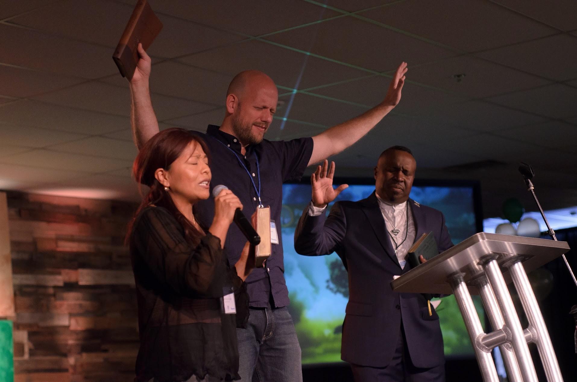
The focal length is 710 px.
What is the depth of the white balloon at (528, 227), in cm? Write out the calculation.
Endpoints: (516, 230), (540, 230)
Actual size ≈ 26.6 cm
Size in the image = 540 - 516 = 24 px
Depth = focal length * actual size / size in the image = 710 * 26.6 / 24 = 786.9 cm
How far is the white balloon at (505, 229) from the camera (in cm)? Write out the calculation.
Endpoints: (495, 228), (516, 231)
Actual size ≈ 24.4 cm
Size in the image = sqrt((516 - 495)^2 + (231 - 228)^2) = 21 px
Depth = focal length * actual size / size in the image = 710 * 24.4 / 21 = 825.0 cm
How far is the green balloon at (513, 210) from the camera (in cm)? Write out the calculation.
Endpoints: (513, 197), (513, 222)
Actual size ≈ 28.5 cm
Size in the image = 222 - 197 = 25 px
Depth = focal length * actual size / size in the image = 710 * 28.5 / 25 = 809.4 cm
